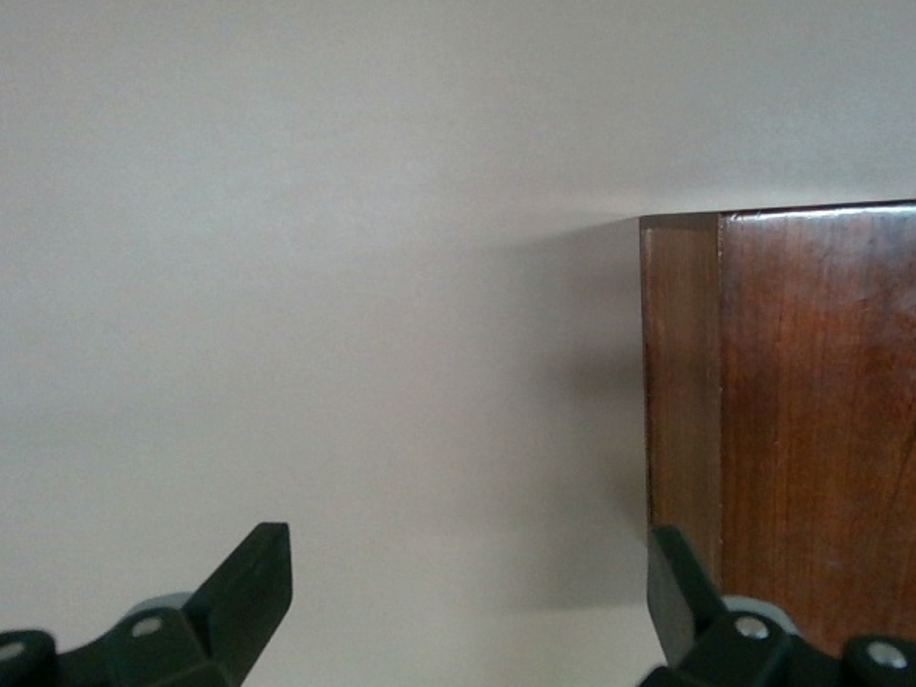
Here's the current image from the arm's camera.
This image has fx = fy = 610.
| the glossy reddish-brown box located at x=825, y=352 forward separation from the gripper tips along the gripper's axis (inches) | 9.0 |
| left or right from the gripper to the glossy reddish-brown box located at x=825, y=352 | right |
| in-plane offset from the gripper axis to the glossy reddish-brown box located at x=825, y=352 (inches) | 8.4 right, then 1.0 up |
